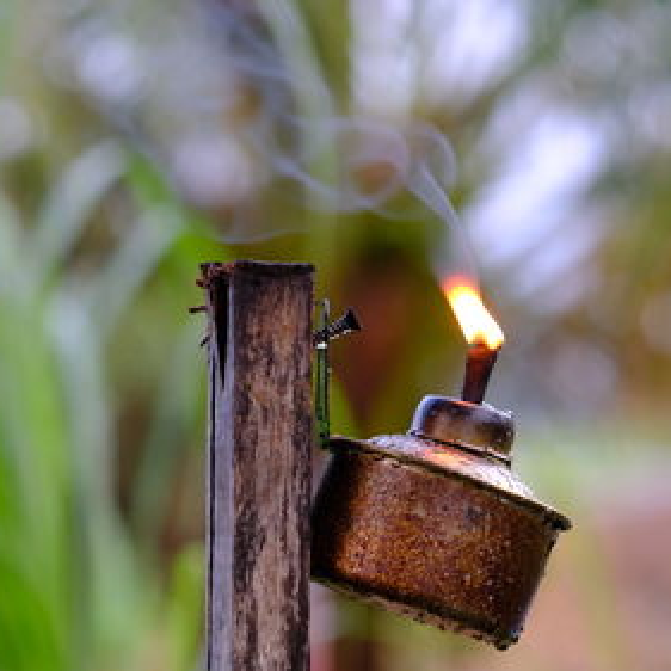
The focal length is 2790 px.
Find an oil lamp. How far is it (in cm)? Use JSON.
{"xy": [438, 507], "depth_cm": 88.6}
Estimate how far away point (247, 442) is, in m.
0.868
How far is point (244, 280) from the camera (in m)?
0.866
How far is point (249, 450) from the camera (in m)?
0.868
